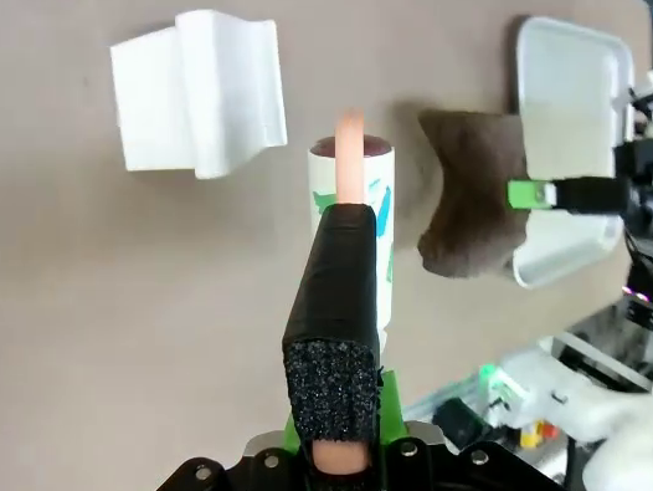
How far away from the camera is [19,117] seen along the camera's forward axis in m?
0.286

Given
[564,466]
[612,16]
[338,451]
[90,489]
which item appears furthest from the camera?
[564,466]

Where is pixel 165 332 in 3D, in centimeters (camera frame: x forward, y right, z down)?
(39.6, -15.1, 7.9)

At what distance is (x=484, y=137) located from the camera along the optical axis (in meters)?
0.346

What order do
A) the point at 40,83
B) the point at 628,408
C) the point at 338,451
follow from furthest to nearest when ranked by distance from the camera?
the point at 628,408 > the point at 40,83 > the point at 338,451

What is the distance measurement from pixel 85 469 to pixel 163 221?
0.926 ft

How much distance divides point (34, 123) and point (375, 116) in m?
0.310

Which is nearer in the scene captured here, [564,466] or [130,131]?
[130,131]

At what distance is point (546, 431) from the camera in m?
0.949

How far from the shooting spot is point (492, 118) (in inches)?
13.48

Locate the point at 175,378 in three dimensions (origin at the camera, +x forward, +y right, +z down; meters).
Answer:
(0.412, -0.150, 0.128)

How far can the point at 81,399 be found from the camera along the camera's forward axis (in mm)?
371

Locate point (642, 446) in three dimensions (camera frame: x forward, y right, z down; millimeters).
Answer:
(595, 559, 342)

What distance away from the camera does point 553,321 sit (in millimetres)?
695

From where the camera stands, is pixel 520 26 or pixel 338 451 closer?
pixel 338 451

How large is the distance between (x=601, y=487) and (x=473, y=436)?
0.945ft

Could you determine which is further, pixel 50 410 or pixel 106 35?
pixel 50 410

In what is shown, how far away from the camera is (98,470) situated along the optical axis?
398mm

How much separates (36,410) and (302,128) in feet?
1.217

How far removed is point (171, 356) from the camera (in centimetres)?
40.5

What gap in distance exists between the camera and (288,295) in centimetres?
44.5

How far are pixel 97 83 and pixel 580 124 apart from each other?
62.3 cm

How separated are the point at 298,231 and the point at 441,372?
311 mm
